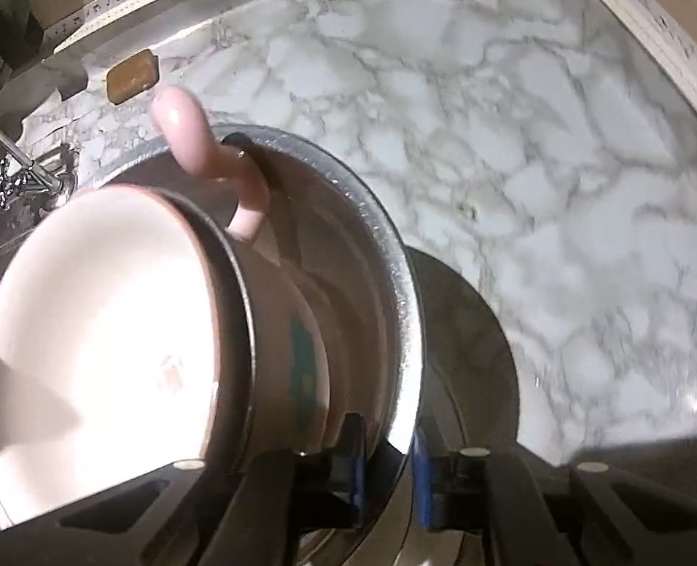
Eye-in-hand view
How far apart, point to point, are point (509, 475) and point (453, 45)?
1. 384mm 2. 603mm
Answer:
1
What's the depth of point (470, 367) in this frame?
1. 415mm 2. 284mm 3. 606mm 4. 195mm
Answer:
2
What distance separates point (516, 513) from point (428, 9)?
1. 712mm 2. 1144mm 3. 443mm 4. 276mm
Answer:
3
What is the depth value of point (596, 205)?
1. 620mm 2. 309mm
Answer:
2
